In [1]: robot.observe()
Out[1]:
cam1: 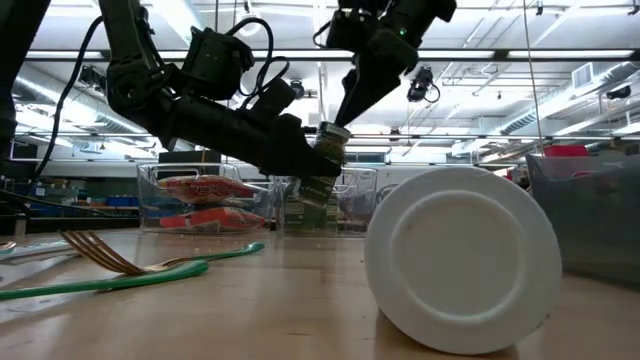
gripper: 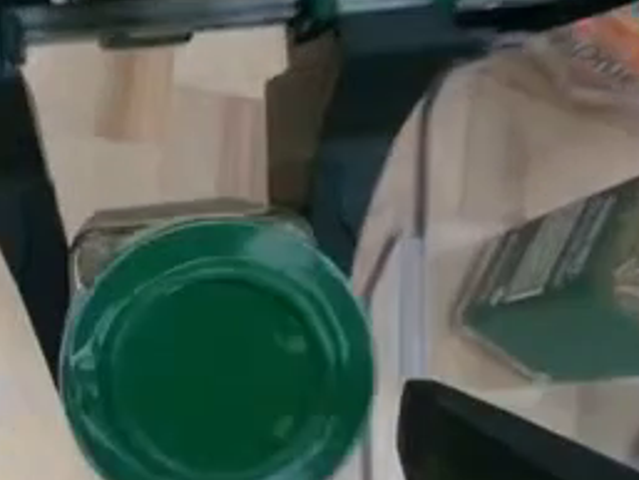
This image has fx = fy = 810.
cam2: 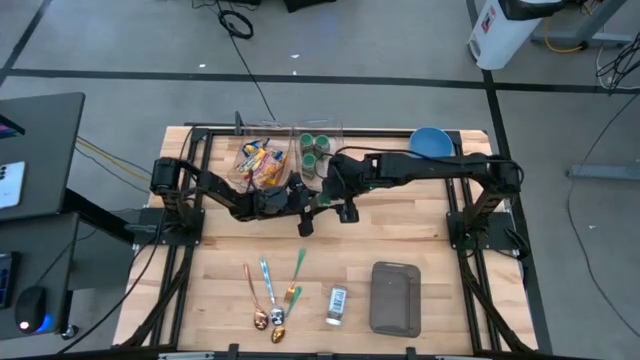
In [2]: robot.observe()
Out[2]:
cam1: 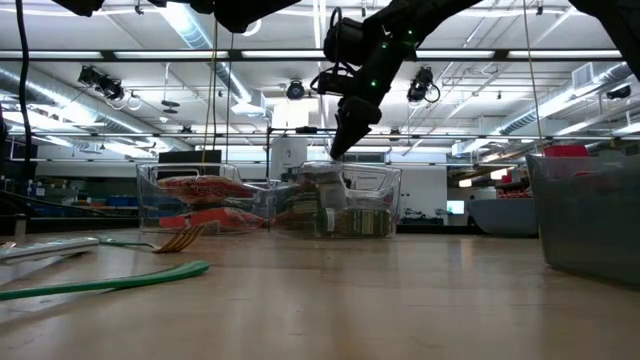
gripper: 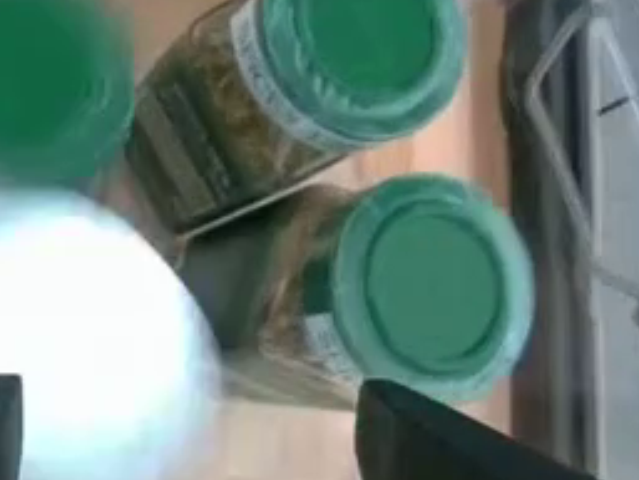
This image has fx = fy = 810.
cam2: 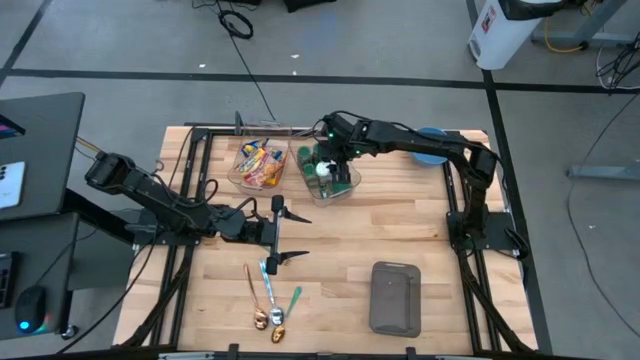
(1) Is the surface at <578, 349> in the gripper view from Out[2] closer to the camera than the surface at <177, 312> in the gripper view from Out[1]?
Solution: no
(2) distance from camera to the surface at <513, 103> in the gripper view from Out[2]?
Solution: 384 mm
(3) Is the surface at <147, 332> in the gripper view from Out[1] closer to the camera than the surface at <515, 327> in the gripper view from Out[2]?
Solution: yes
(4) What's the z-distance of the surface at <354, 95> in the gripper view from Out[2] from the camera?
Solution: 189 mm
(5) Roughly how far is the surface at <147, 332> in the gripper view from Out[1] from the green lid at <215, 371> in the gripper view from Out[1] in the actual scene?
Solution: 11 mm
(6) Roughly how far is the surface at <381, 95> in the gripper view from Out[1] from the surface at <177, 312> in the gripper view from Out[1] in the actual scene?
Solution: 72 mm
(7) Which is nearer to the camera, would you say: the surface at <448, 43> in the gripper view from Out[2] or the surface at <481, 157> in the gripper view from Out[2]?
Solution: the surface at <448, 43> in the gripper view from Out[2]
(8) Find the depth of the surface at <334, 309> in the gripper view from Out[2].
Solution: 189 mm
